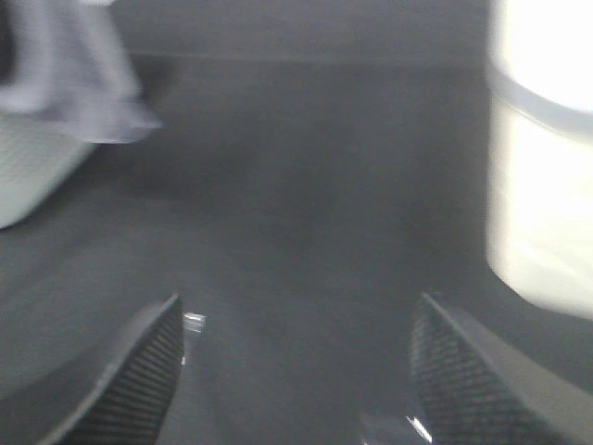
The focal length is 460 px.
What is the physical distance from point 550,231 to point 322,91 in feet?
1.262

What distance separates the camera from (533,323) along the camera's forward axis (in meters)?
0.387

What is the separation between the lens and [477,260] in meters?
0.433

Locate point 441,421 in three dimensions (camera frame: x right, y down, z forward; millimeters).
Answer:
(33, 49, 106)

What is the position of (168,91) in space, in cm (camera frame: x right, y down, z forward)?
(-19.6, -17.5, 70.8)

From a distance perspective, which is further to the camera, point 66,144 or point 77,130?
point 66,144

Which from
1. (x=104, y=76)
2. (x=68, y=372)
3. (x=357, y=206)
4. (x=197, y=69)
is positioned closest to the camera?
(x=68, y=372)

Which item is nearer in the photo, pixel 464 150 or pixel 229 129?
pixel 464 150

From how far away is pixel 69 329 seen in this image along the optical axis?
455mm

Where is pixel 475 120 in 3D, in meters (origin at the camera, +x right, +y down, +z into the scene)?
(0.214, -0.103, 0.557)

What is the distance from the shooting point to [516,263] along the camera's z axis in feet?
1.369

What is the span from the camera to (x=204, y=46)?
2.556 ft

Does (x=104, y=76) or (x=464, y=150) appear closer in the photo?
(x=104, y=76)

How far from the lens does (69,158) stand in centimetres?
61.3

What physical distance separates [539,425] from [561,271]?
0.337m

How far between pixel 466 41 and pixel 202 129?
1.290ft

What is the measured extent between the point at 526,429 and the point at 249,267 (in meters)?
0.403

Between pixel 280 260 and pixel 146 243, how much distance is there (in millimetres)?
156

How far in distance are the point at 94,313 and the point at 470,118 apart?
1.545 feet

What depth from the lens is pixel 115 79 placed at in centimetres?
40.7

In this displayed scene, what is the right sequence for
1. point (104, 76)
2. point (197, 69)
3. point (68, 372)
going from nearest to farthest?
point (68, 372) < point (104, 76) < point (197, 69)

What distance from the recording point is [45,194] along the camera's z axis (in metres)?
0.594

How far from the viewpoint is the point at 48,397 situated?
7.7cm
